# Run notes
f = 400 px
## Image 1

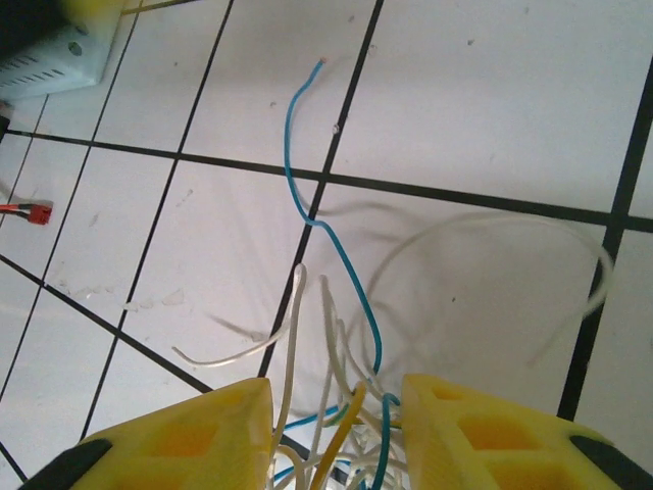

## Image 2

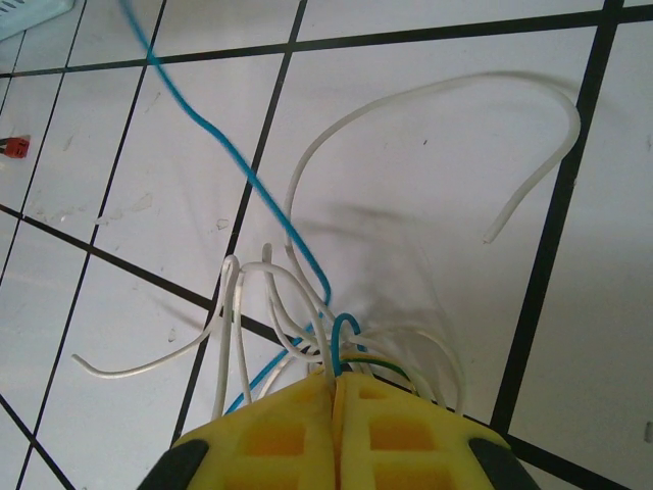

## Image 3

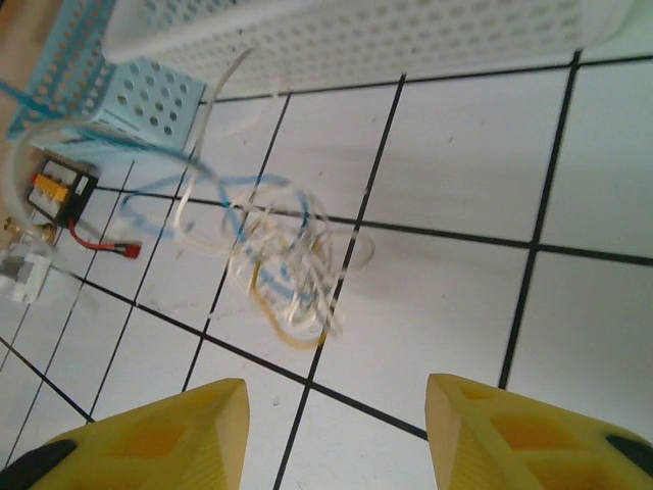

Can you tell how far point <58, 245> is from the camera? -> 46.7 cm
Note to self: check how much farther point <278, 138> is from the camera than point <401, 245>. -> 8.6 cm
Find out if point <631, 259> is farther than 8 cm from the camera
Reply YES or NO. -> YES
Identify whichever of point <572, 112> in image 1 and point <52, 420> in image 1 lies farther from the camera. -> point <52, 420> in image 1
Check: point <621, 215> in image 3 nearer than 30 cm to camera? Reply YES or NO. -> YES
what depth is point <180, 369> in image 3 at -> 29.4 cm
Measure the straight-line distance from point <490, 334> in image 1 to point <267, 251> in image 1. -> 9.3 cm
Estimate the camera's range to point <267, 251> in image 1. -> 17.1 cm
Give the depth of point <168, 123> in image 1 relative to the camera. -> 23.1 cm
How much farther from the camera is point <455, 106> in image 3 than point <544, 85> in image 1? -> 11.1 cm
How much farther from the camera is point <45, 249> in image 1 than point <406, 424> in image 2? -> 20.4 cm
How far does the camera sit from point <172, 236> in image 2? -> 16.8 cm
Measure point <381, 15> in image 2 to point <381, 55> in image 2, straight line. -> 1.5 cm
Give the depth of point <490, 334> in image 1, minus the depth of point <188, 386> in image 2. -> -2.8 cm
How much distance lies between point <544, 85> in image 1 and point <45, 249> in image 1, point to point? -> 30.7 cm
